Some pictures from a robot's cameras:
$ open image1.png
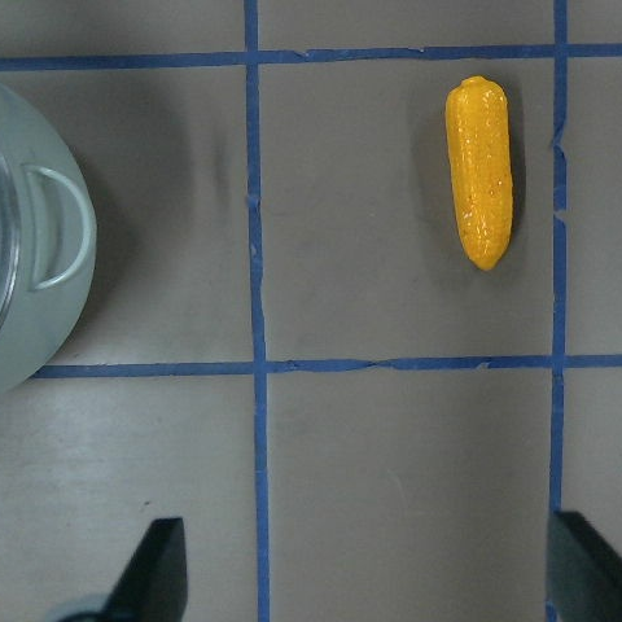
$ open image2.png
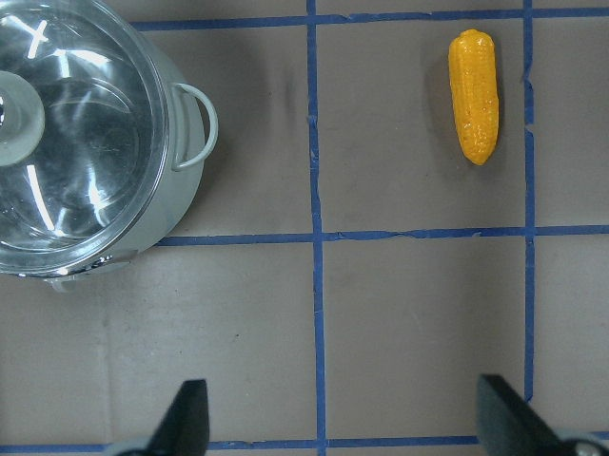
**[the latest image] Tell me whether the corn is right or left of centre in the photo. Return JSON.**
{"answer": "right"}

